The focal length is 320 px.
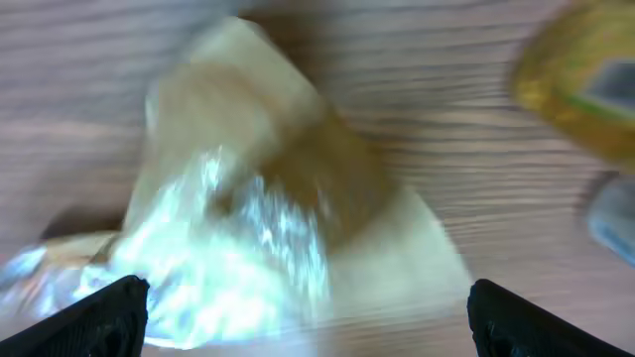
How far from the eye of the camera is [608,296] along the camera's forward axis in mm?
269

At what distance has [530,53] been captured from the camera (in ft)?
0.512

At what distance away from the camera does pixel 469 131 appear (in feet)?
0.587

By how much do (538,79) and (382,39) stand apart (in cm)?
7.8

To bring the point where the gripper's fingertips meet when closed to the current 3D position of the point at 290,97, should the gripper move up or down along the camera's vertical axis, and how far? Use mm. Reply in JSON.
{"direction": "up", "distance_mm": 73}

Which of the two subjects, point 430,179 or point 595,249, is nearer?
point 430,179

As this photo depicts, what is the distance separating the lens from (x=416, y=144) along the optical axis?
0.181 metres

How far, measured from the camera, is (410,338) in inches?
11.02

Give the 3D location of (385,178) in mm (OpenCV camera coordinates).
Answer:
(42, 0, 189)

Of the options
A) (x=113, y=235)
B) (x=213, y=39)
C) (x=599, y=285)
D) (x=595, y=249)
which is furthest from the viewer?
(x=599, y=285)

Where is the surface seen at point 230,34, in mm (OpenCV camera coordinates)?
(-37, -63, 142)

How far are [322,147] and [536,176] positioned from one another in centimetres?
13.7

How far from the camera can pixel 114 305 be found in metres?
0.078

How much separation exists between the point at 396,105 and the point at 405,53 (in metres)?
0.026

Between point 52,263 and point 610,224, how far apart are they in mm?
342

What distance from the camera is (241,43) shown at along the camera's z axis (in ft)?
0.469

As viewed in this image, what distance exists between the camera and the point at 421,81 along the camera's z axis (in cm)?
16.2

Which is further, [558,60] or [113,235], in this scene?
[113,235]

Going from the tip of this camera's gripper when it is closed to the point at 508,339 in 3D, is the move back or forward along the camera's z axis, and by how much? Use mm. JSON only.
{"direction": "back", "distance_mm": 17}

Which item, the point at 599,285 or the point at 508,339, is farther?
the point at 599,285

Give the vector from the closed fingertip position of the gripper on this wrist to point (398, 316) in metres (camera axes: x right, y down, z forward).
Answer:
(0.068, 0.079, 0.166)

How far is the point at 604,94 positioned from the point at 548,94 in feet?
0.074

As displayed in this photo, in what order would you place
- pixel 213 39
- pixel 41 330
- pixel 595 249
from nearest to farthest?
pixel 41 330
pixel 213 39
pixel 595 249

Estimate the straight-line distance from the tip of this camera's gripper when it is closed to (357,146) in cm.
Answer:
10.0

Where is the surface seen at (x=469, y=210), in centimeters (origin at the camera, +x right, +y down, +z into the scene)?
(10.1, 2.2, 20.9)

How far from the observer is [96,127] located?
0.162 m

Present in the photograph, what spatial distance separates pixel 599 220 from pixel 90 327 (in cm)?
27.1
